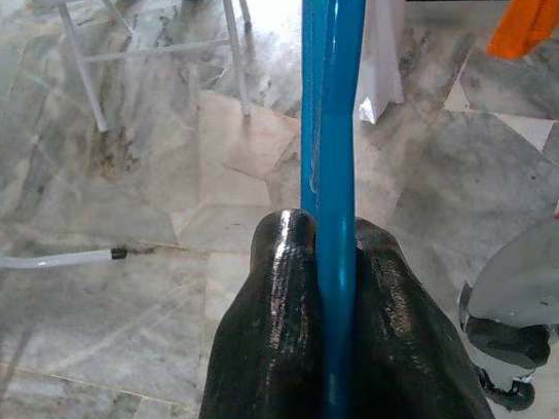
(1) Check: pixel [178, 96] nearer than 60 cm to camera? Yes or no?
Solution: No
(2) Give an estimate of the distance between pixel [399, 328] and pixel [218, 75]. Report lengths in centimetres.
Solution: Close to 121.9 cm.
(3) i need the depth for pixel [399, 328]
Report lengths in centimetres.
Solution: 6.0 cm, roughly.
